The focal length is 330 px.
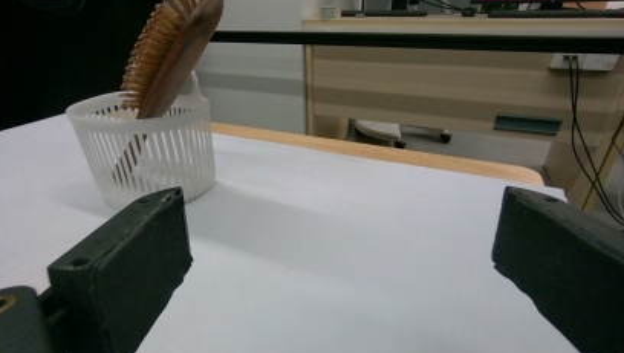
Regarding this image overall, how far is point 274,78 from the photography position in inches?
61.07

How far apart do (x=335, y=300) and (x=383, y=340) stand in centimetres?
4.0

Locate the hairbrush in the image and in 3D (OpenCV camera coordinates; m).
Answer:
[172,48], at (-0.105, -0.097, 0.249)

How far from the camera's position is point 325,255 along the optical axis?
0.863 ft

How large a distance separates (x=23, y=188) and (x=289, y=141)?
34.5 cm

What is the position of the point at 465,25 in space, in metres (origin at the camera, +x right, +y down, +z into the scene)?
(0.543, -0.535, 1.171)

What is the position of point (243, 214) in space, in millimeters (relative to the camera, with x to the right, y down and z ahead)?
(-65, 37, 318)

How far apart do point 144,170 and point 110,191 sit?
0.056 meters

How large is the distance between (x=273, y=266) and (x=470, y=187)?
231 millimetres

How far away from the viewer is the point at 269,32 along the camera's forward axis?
3.819 feet

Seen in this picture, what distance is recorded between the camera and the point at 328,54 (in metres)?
1.432

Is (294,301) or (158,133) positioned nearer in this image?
(294,301)

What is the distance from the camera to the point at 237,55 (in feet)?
5.162

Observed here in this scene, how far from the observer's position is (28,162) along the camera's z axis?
17.22 inches

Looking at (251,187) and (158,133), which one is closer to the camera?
(158,133)

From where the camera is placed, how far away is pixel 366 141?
2066 mm

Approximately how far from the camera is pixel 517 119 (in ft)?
4.114
